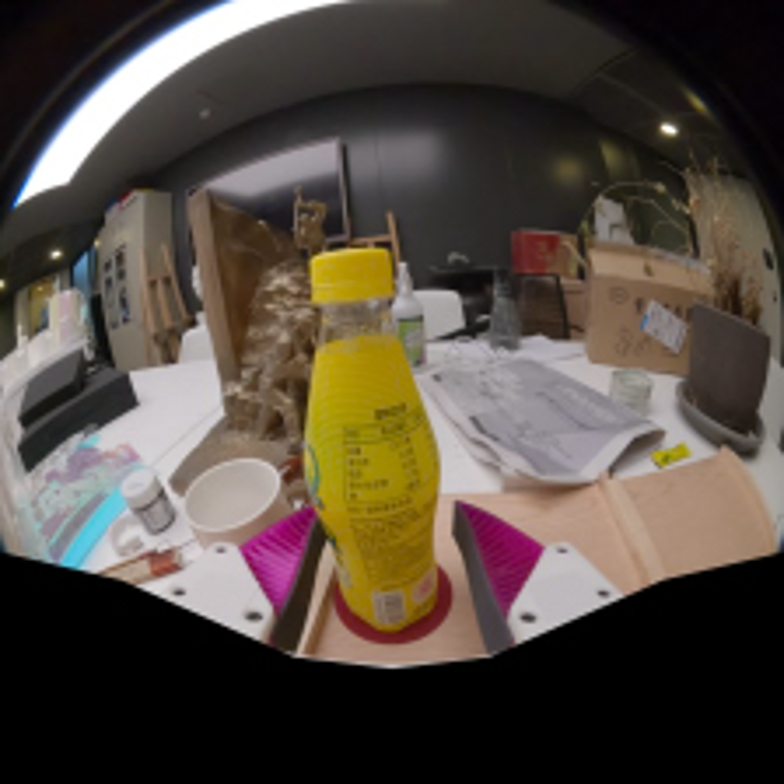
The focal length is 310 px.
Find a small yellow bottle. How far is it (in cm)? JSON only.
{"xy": [372, 453], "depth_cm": 11.3}
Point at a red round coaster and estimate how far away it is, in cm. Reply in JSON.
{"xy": [435, 617], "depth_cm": 17.3}
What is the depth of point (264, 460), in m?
0.33
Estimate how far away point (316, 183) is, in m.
1.83
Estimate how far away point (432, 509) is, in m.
0.14
